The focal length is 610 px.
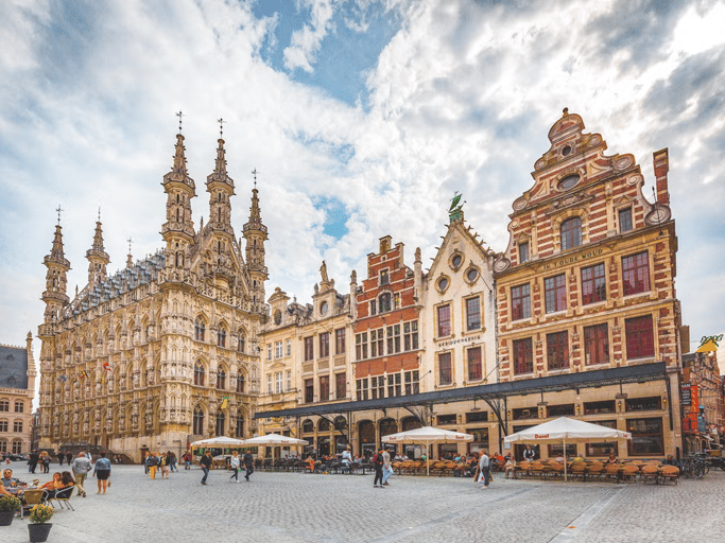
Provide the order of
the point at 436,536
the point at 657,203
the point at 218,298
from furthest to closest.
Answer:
the point at 218,298 → the point at 657,203 → the point at 436,536

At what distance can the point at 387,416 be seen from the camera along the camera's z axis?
125 feet

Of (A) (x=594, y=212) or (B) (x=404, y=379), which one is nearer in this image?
(A) (x=594, y=212)

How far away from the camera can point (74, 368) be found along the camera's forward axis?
231 ft

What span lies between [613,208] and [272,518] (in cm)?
2412

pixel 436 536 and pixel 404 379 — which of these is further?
pixel 404 379

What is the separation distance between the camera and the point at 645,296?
28.9 meters

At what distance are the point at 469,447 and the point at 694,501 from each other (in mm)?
18350

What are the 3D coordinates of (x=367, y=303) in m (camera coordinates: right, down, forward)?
(0.36, 2.22, 41.76)

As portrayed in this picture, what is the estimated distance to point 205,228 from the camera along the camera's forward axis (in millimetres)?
65317

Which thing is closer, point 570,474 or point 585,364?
point 570,474

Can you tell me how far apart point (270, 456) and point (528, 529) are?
39210 millimetres

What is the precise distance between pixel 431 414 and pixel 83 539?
25737 millimetres

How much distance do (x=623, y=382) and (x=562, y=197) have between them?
34.5ft

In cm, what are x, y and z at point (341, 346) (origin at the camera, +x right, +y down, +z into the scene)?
(-152, 535, 4348)

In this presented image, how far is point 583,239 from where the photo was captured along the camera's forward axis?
32.0m

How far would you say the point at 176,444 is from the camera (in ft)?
170

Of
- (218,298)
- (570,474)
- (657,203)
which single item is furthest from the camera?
(218,298)

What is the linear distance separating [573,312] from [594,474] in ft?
31.6

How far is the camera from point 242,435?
200 feet

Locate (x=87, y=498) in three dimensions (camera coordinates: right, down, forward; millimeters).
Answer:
(-9043, 7489, 19898)

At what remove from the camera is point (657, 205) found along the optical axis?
2926cm

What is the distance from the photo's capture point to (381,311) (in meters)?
40.8
